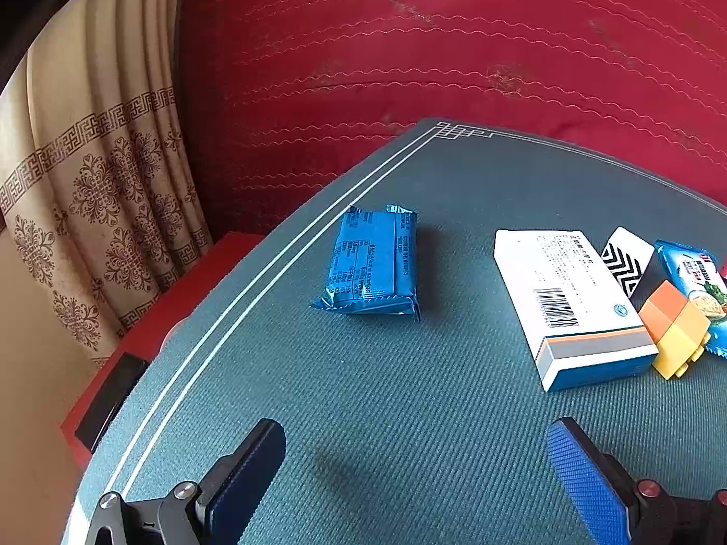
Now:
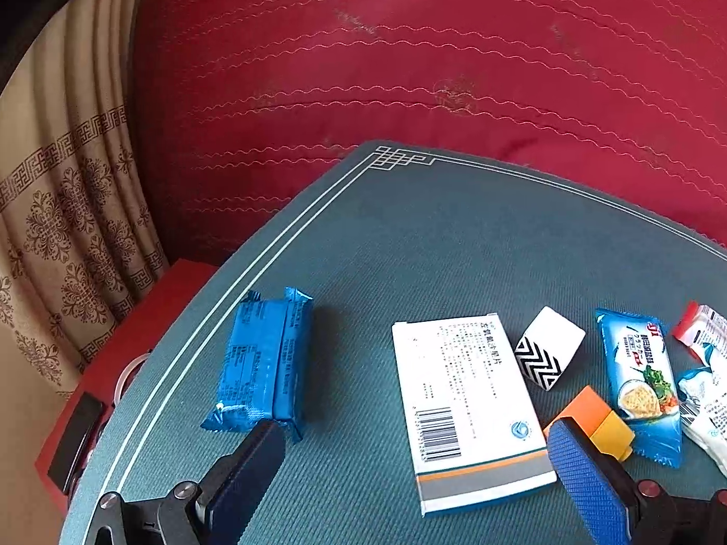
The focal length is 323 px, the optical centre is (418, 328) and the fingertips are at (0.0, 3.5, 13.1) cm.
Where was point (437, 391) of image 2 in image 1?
[547, 277]
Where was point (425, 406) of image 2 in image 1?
[540, 286]
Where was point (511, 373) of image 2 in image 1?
[603, 270]
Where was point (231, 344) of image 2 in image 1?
[340, 241]
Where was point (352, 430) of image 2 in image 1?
[465, 319]
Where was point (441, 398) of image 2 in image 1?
[552, 281]
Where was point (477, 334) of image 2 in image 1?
[569, 242]
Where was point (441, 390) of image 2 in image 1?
[551, 276]
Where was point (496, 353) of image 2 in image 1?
[588, 256]
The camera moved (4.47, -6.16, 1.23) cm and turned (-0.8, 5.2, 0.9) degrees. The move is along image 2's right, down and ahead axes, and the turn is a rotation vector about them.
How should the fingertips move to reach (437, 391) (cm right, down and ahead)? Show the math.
In image 1: (547, 277)
Lens distortion: small
Without the rotation = (547, 277) rotated by (0.8, -5.2, -0.9) degrees = (514, 272)
Parallax in y = 272 - 391 = -119 px
Pixels from centre = 272 - 328 = -56 px
Depth = (focal length * move down - pixels from centre * move ahead) / parallax = (323 * (-6.16) - (-56) * 1.23) / (-119) = (-1989.68 - (-68.88)) / (-119) = -1920.8 / (-119) = 16.1 cm
Right of the camera = (x - centre x) * depth / focal length = (437 - 418) * 16.1 / 323 = 0.9 cm
Down from the camera = (y - centre y) * depth / focal length = (391 - 328) * 16.1 / 323 = 3.1 cm
Offset = (right, down, depth) - fingertips = (0.9, 3.1, 16.1) - (0.0, 3.5, 13.1) = (0.9, -0.4, 3.0) cm
Between the fingers? no
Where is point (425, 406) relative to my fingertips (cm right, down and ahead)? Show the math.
In image 1: (540, 286)
Lens distortion: small
Without the rotation = (540, 286) rotated by (0.8, -5.2, -0.9) degrees = (507, 281)
Parallax in y = 281 - 406 = -125 px
Pixels from centre = 281 - 328 = -47 px
Depth = (focal length * move down - pixels from centre * move ahead) / parallax = (323 * (-6.16) - (-47) * 1.23) / (-125) = (-1989.68 - (-57.81)) / (-125) = -1931.87 / (-125) = 15.5 cm
Right of the camera = (x - centre x) * depth / focal length = (425 - 418) * 15.5 / 323 = 0.3 cm
Down from the camera = (y - centre y) * depth / focal length = (406 - 328) * 15.5 / 323 = 3.7 cm
Offset = (right, down, depth) - fingertips = (0.3, 3.7, 15.5) - (0.0, 3.5, 13.1) = (0.3, 0.2, 2.4) cm
Between the fingers? no
